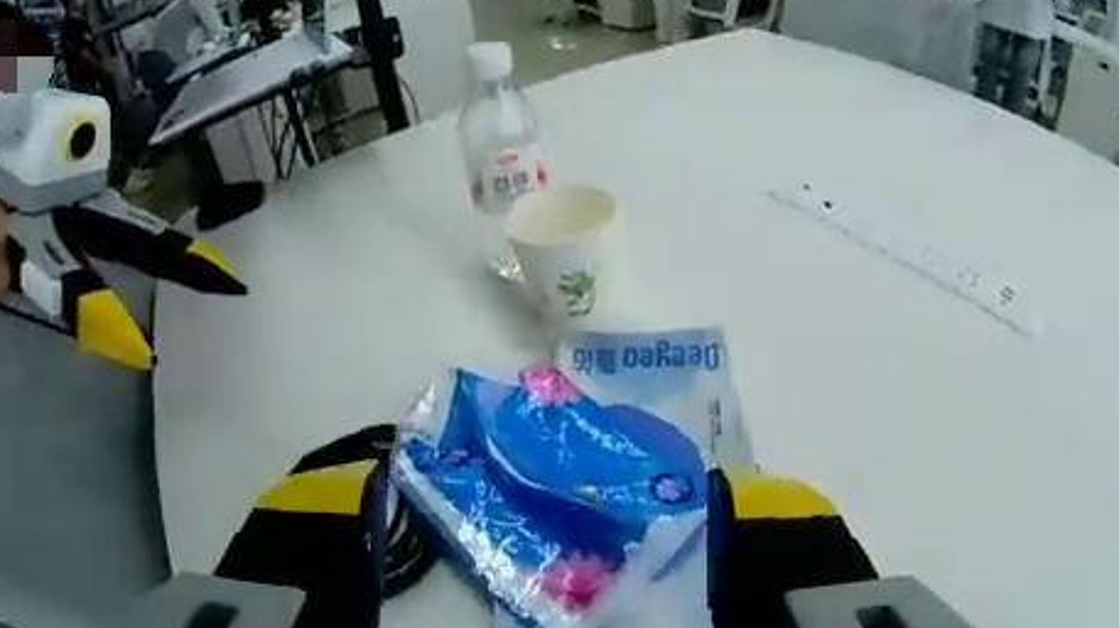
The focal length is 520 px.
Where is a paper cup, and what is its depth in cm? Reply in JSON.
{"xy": [570, 285], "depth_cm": 32.4}
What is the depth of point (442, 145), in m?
0.64
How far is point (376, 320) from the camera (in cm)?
38.4
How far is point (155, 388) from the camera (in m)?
0.33
